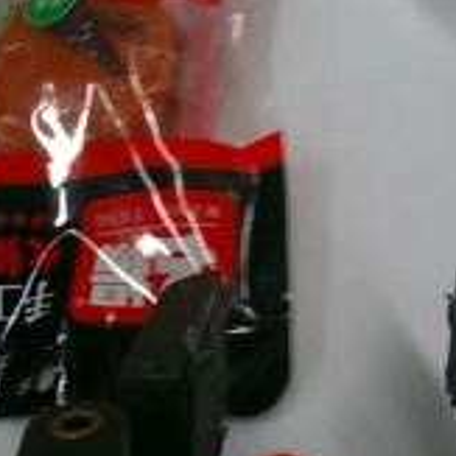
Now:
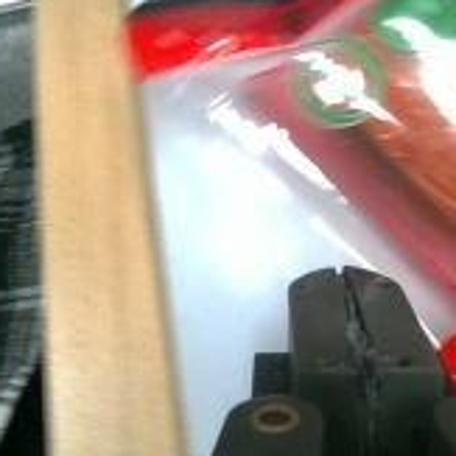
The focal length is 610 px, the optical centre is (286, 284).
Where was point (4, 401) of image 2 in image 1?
out of view
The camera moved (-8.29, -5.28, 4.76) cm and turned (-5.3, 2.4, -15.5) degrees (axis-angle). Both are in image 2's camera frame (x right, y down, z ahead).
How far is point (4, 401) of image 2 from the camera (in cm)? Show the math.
Match in image 1: out of view, so can't triangulate
Estimated depth ≈ 20.2 cm
